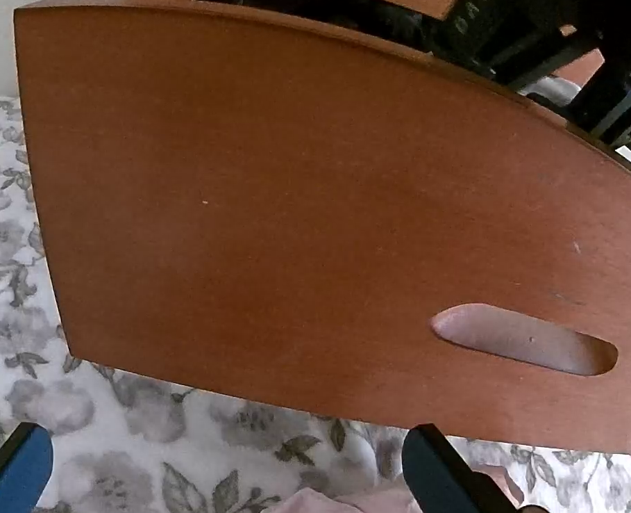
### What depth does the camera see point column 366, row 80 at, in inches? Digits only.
3.4

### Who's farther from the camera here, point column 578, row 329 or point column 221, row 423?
point column 221, row 423

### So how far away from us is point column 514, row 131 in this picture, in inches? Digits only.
3.5

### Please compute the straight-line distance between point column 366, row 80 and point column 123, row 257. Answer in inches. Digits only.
3.4

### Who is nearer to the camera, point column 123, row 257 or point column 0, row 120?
point column 123, row 257

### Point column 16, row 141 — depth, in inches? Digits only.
18.1

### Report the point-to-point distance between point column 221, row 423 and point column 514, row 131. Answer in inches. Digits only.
10.0

